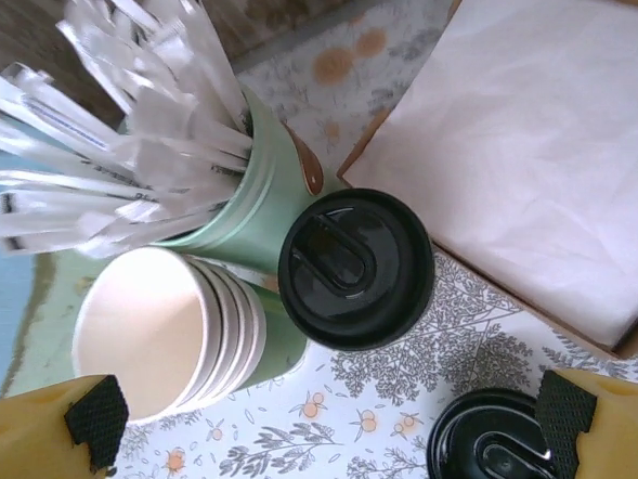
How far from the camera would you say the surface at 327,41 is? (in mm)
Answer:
405
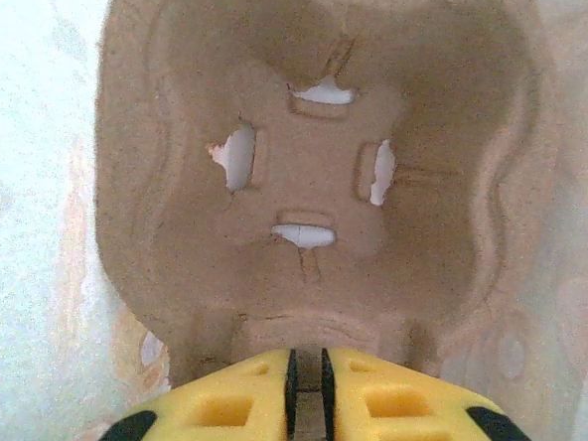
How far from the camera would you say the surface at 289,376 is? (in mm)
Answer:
77
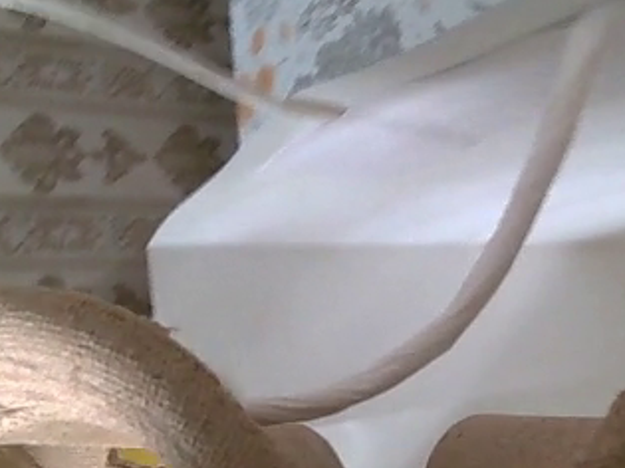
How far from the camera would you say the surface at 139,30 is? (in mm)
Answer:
767
